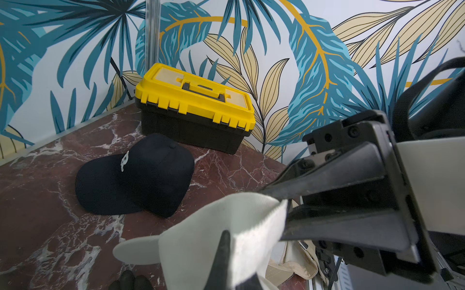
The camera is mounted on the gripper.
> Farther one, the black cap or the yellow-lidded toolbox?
yellow-lidded toolbox
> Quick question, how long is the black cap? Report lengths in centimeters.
24.4
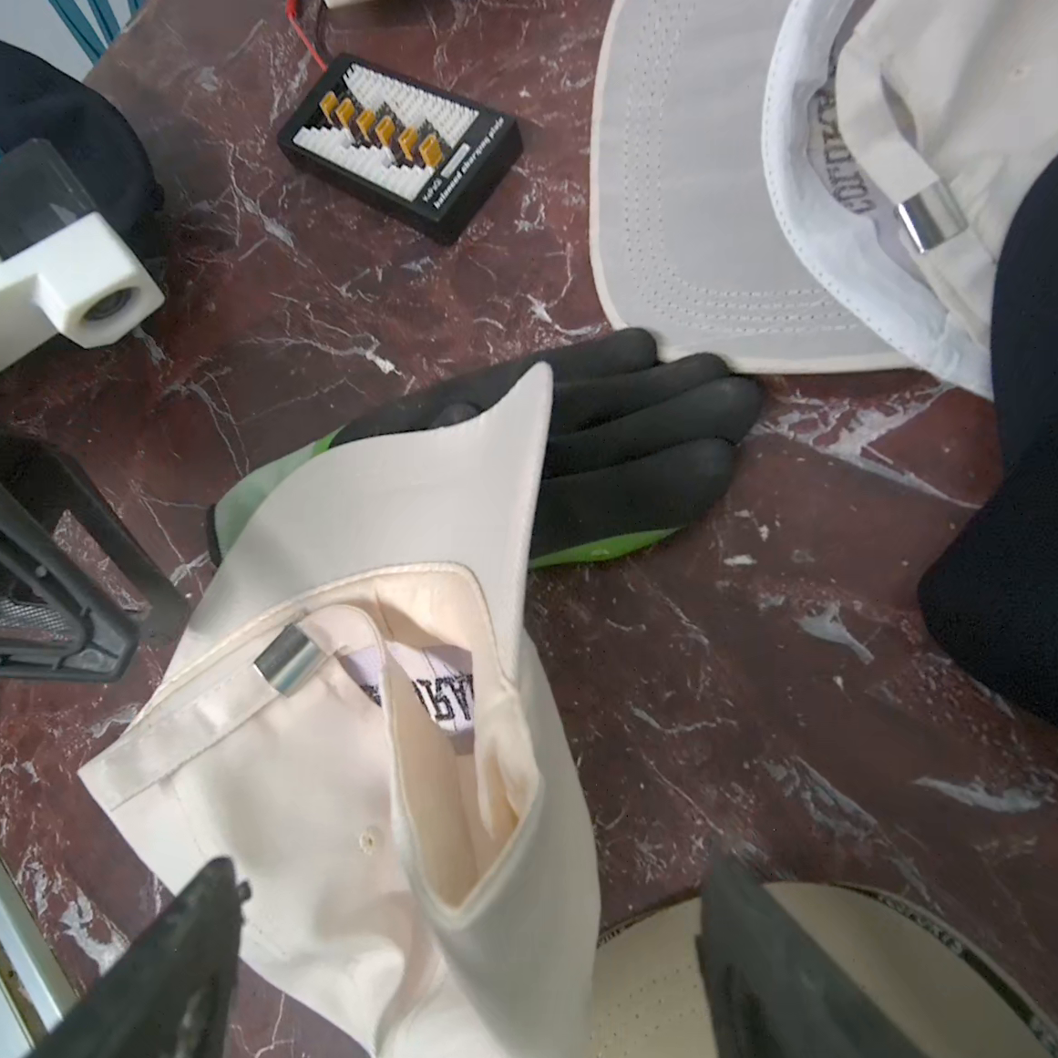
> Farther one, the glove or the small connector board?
small connector board
